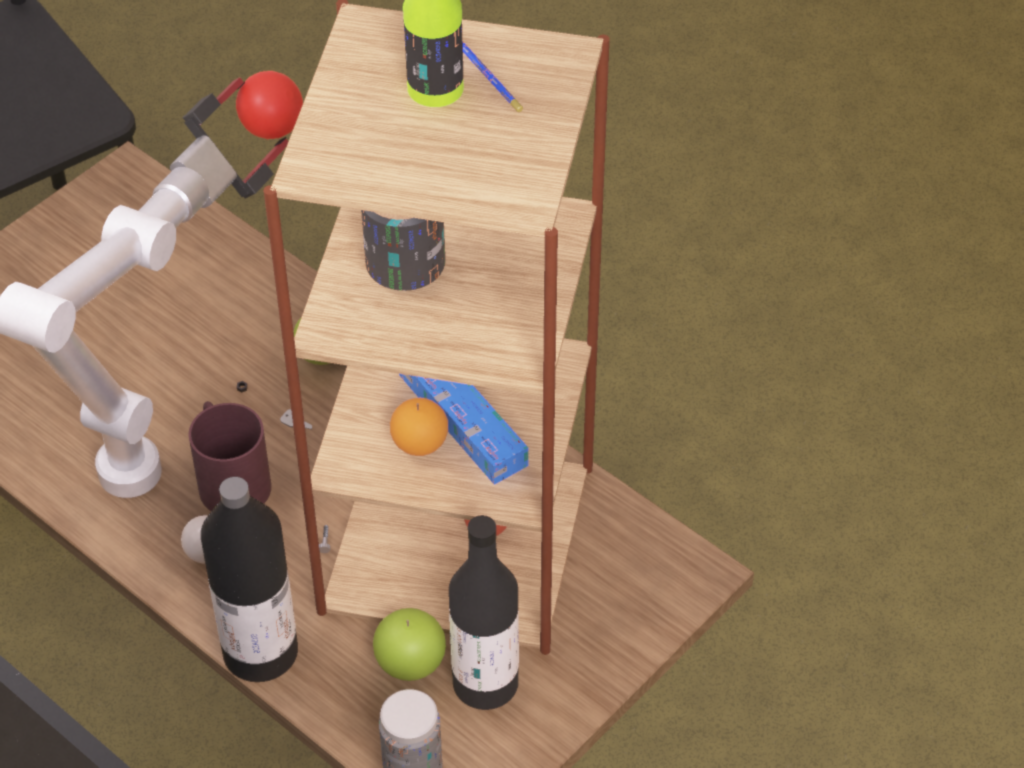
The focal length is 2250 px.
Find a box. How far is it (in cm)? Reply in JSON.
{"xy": [475, 426], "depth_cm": 246.7}
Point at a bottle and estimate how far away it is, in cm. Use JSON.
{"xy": [249, 585], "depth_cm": 243.1}
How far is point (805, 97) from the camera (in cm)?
445.2
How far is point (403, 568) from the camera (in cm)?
267.0
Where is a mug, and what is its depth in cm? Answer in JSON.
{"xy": [224, 443], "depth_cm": 275.4}
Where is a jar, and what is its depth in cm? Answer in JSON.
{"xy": [410, 731], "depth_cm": 236.6}
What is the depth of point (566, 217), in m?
2.40
